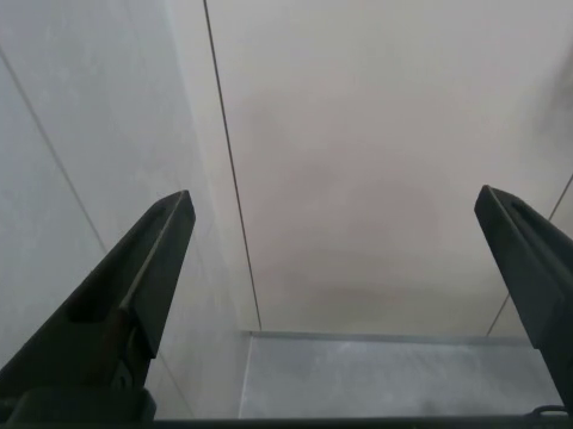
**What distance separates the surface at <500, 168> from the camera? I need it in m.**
around 0.583 metres

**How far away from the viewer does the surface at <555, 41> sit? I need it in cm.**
around 45.0 centimetres

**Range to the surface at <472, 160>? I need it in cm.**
around 57.7 centimetres

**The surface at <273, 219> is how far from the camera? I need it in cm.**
around 66.6 centimetres

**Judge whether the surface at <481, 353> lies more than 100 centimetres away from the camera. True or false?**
false

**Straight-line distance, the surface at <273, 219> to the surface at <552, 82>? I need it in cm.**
around 44.7 centimetres

